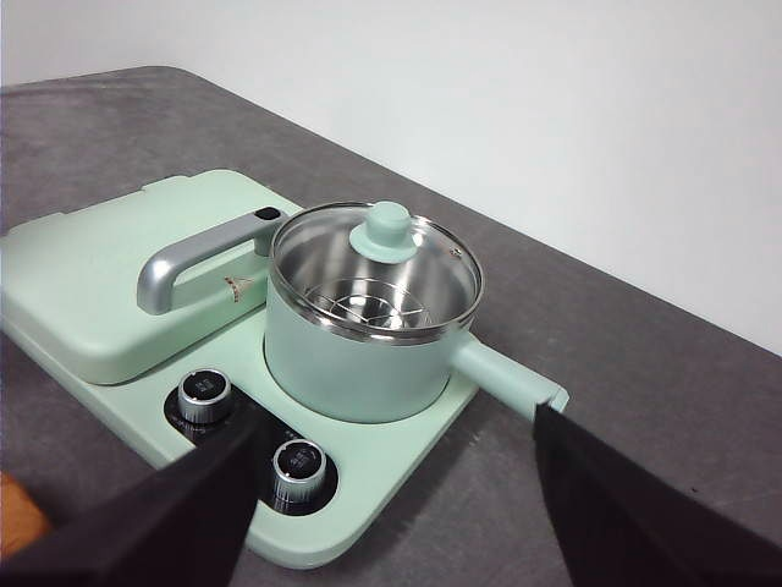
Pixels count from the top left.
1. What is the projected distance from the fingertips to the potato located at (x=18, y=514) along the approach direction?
Looks like 14.0cm.
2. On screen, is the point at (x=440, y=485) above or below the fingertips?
In the 2D image, the point at (x=440, y=485) is below the fingertips.
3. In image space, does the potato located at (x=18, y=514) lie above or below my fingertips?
The potato located at (x=18, y=514) appears below the fingertips in the photo.
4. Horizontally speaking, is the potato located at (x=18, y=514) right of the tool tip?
Nope.
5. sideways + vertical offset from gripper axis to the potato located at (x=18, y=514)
It's 21.6cm to the left and 15.7cm down.
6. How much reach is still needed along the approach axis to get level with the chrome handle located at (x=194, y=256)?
Roughly 27.7cm.
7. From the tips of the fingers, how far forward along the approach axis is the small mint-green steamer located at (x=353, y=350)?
Still 21.1cm.
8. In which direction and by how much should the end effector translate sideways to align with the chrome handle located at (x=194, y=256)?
Close to 14.9cm to the left.
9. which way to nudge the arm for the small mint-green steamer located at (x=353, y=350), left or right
From what I can see, left.
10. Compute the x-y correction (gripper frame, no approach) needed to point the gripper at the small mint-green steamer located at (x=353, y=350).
It's 3.1cm to the left and 9.1cm down.
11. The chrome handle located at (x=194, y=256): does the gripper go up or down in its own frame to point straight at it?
You'd move down.
